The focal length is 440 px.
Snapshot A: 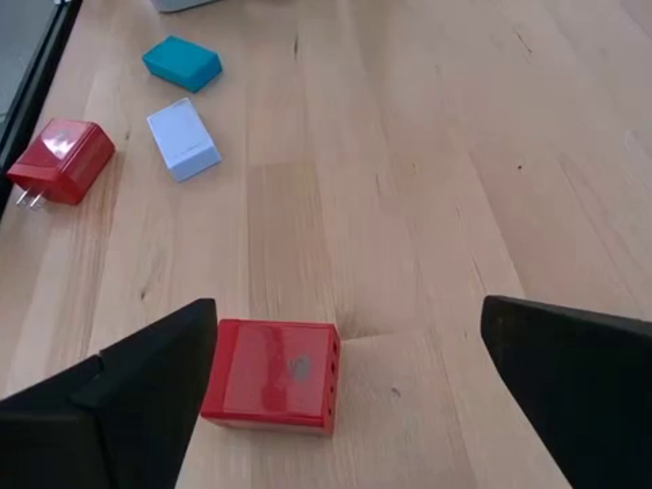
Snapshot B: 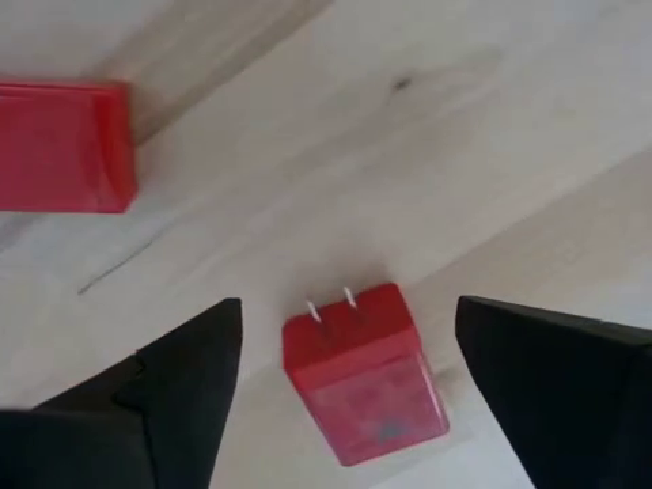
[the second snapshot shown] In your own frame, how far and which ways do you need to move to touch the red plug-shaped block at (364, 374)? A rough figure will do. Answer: 1cm right, then 4cm down, then 2cm forward
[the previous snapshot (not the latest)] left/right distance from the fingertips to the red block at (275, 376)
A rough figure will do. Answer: 3cm left
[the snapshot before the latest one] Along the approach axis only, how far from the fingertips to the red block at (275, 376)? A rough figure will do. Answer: Roughly 6cm
